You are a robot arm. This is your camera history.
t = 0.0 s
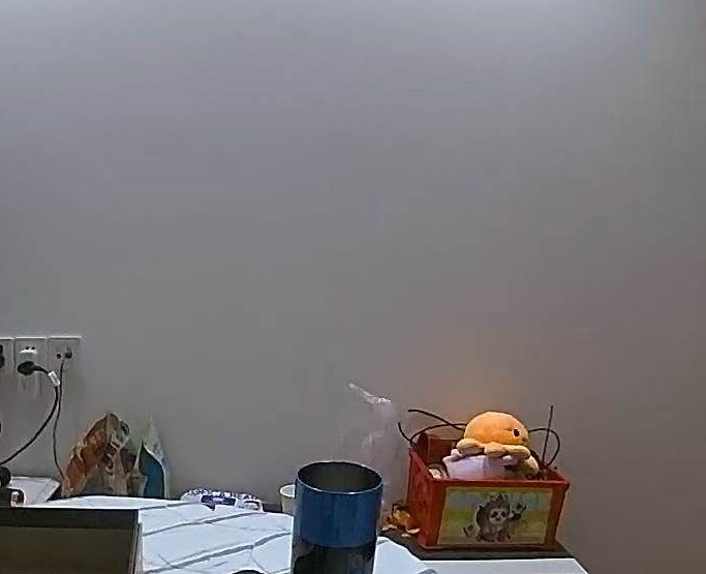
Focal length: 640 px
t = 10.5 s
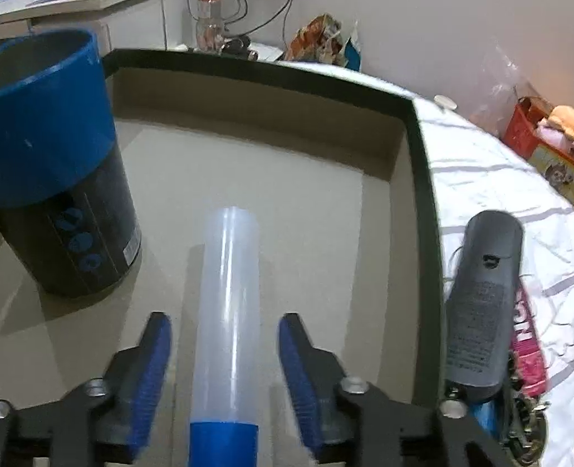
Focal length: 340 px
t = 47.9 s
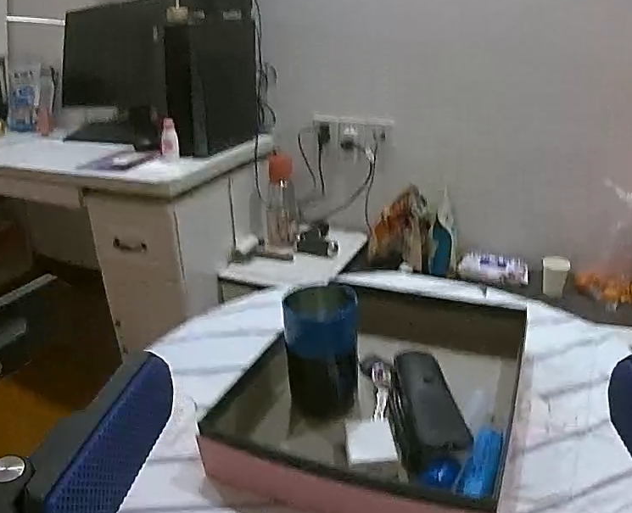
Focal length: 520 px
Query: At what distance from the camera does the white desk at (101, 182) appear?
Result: 1.23 m
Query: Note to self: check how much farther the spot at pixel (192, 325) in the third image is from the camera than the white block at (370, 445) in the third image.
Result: 0.22 m
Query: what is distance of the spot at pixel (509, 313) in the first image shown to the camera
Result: 1.49 m
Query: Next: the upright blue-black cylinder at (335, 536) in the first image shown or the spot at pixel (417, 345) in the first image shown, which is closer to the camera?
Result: the upright blue-black cylinder at (335, 536) in the first image shown
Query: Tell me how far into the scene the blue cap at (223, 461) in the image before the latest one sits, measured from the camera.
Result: 0.09 m
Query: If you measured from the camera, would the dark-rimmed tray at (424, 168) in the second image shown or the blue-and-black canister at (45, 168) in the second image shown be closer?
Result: the blue-and-black canister
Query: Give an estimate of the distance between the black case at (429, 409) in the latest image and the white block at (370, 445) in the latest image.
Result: 0.06 m
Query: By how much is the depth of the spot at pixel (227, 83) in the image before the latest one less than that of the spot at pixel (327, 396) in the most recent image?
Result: 0.23 m
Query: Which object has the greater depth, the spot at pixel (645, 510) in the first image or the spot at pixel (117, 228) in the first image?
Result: the spot at pixel (645, 510) in the first image
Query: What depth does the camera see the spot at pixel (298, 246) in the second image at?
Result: 0.19 m
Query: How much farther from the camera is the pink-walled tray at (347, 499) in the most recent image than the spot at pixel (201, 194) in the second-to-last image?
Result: 0.15 m
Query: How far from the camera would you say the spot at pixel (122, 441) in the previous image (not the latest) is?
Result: 0.06 m
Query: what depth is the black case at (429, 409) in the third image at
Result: 0.42 m
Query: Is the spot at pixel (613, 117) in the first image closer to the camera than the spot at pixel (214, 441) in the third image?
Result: no
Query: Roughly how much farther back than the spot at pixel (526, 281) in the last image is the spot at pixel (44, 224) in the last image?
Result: 0.97 m
